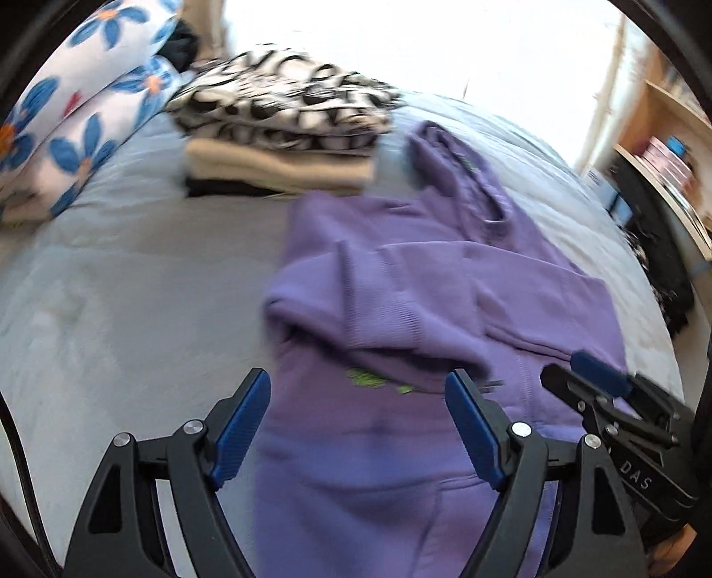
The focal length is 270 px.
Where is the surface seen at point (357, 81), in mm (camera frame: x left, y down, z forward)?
(-5, -350, 330)

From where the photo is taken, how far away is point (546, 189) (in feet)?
1.76

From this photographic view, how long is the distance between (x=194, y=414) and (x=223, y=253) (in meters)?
0.17

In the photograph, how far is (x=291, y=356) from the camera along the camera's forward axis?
0.665 ft

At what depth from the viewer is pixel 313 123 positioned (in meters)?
0.26

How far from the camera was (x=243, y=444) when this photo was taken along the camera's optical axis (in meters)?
0.07

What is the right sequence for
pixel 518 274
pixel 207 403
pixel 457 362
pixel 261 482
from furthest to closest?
pixel 518 274 → pixel 457 362 → pixel 207 403 → pixel 261 482

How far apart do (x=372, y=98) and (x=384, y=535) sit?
0.45 meters

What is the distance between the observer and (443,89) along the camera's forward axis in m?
0.89

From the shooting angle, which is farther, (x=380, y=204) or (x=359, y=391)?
(x=380, y=204)

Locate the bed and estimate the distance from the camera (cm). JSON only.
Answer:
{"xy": [134, 289], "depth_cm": 22.7}

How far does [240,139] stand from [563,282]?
0.50 m

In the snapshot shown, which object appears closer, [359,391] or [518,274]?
[359,391]

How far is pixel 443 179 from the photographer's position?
35.5 cm

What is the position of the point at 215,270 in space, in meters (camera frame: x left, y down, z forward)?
(0.144, -0.035, 0.259)

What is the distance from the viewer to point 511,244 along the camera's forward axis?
0.35 m

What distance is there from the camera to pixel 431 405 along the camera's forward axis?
8.17 inches

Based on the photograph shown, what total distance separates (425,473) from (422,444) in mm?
26
